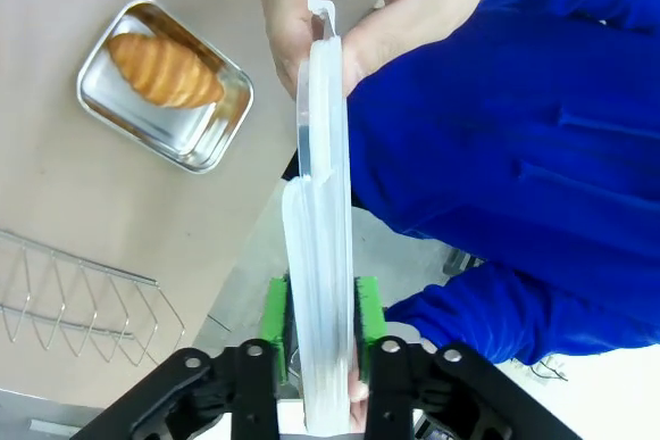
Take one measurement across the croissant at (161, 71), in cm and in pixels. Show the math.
Physical size ~ 6.9 cm
Edges: (139, 94), (185, 48)
Size in pixels = sqrt((185 - 139)**2 + (94 - 48)**2) = 65 px
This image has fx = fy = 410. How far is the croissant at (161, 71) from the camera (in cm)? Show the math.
Distance from the camera = focal length * physical size / size in pixels = 410 * 6.9 / 65 = 43.5 cm
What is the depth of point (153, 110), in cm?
44.8
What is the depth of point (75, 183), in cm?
40.8
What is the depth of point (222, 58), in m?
0.430
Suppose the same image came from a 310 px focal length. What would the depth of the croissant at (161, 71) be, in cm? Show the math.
Distance from the camera = focal length * physical size / size in pixels = 310 * 6.9 / 65 = 32.9 cm
